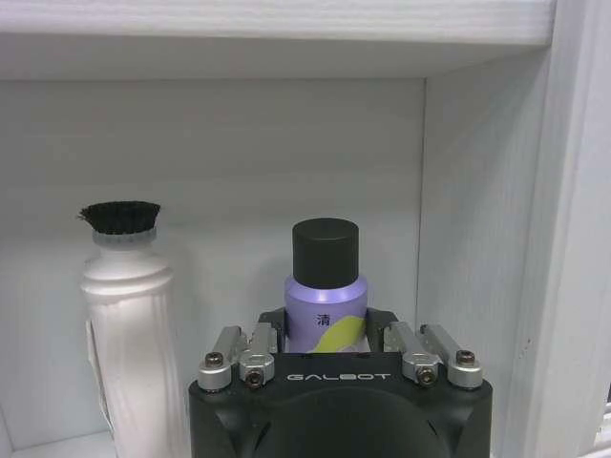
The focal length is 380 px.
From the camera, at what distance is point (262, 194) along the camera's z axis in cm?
22.4

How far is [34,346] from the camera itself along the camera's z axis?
0.685 ft

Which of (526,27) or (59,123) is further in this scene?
(59,123)

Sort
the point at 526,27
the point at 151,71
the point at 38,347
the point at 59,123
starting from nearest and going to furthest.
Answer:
the point at 526,27 → the point at 151,71 → the point at 59,123 → the point at 38,347

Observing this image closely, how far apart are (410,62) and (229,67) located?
85mm

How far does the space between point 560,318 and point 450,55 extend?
0.122m

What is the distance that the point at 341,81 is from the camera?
0.218 metres

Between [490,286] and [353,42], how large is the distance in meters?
0.137

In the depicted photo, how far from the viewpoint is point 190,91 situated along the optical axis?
19.9 centimetres

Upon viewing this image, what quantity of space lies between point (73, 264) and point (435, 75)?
234mm

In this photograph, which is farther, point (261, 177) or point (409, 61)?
point (261, 177)

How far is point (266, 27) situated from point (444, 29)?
0.065 m

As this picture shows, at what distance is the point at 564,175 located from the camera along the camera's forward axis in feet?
0.470

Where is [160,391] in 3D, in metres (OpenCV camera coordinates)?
(-0.070, 0.075, 0.174)

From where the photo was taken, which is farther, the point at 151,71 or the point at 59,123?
the point at 59,123

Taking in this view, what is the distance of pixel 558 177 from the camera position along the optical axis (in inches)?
5.73

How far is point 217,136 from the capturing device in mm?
209

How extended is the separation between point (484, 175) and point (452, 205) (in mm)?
33

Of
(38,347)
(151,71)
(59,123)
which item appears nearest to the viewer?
(151,71)

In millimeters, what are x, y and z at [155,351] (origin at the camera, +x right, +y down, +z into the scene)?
(-70, 54, 169)

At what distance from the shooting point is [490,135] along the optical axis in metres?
0.181

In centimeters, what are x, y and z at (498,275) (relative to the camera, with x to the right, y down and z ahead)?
(9.4, 2.1, 18.5)

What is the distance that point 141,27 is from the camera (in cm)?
11.1
